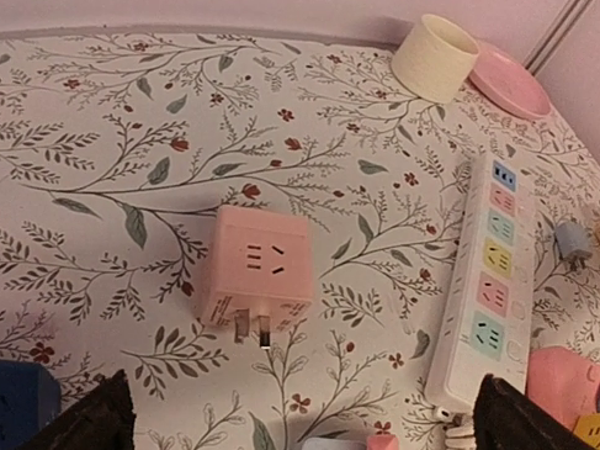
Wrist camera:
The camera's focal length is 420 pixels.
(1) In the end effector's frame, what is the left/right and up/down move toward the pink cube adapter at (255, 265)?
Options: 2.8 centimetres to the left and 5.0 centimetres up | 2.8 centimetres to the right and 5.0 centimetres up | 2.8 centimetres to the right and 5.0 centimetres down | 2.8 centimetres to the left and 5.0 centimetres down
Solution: 2.8 centimetres to the left and 5.0 centimetres down
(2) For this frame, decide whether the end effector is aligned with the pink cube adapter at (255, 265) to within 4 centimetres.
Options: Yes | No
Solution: No
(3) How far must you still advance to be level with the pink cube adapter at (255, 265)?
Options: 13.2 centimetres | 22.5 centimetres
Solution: 13.2 centimetres
